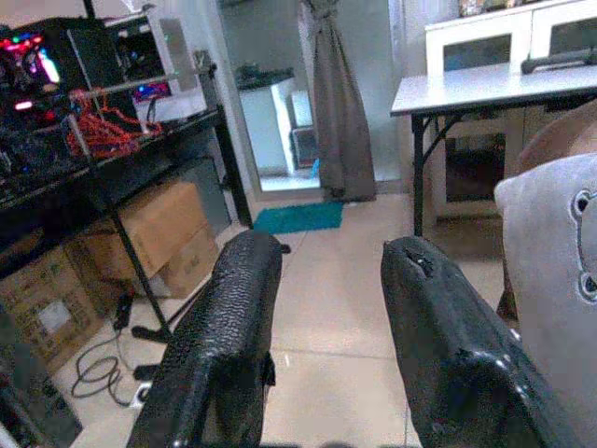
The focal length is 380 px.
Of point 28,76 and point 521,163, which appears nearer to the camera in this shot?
point 521,163

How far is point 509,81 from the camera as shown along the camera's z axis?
3.403ft

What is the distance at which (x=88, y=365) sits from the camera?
4.416ft

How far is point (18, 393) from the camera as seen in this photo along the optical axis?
3.206ft

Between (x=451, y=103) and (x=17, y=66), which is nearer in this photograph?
(x=451, y=103)

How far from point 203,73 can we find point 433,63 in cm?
92.3

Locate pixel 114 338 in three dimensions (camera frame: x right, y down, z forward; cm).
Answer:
(-72.6, 43.6, 144.8)

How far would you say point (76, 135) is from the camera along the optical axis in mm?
1039

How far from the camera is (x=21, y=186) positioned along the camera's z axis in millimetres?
1065

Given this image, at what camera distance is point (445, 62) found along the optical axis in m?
1.427

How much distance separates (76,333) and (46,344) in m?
0.111

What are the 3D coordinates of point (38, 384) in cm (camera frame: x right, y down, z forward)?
(-71.2, 42.8, 101.7)

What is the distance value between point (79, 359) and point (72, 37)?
1.079 m

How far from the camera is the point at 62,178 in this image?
109.4 centimetres

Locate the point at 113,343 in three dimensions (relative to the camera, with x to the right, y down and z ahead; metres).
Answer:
(-0.717, 0.449, 1.422)

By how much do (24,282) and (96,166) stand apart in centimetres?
52.6

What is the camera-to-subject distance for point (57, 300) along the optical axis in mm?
1355

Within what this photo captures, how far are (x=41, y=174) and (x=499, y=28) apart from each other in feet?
5.141

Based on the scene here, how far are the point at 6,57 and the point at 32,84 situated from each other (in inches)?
3.74

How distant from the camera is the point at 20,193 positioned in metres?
1.016
